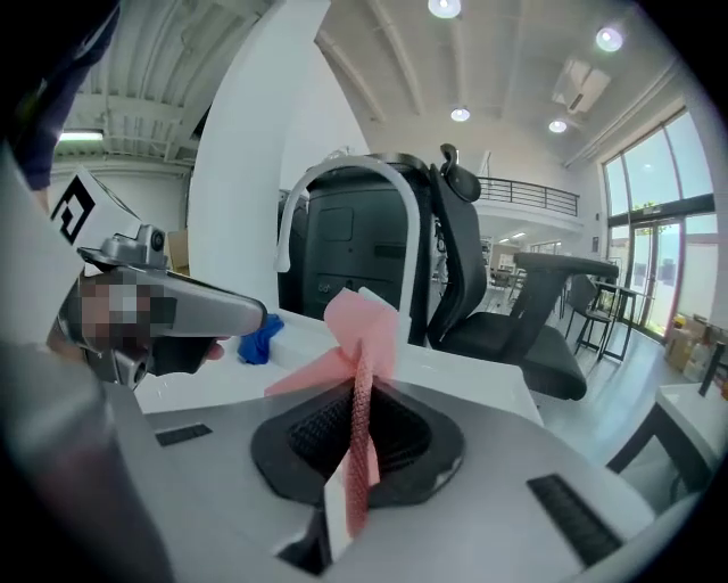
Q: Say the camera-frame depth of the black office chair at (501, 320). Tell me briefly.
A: Approximately 643 mm.
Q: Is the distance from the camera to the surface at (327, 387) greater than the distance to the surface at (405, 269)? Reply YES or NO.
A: NO
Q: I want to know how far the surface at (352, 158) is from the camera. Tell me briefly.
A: Somewhere near 208 mm.
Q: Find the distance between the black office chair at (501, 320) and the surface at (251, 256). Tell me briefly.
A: Around 991 mm.
